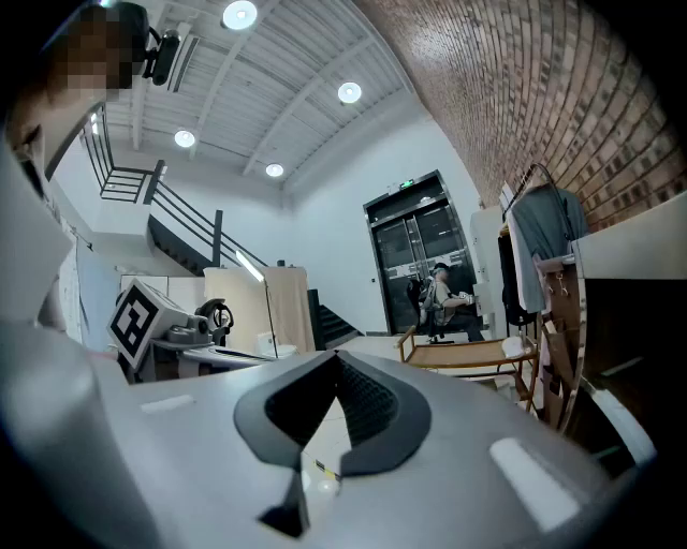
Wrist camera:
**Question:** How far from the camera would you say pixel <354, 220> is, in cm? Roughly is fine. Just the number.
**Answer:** 424

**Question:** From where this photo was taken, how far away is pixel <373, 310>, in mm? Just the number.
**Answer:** 3962

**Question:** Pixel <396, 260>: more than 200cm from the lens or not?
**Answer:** yes

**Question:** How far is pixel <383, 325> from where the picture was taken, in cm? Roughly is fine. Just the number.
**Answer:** 379

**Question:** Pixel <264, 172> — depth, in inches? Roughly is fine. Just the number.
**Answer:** 200

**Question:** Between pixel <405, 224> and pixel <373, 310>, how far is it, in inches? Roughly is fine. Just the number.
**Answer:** 88

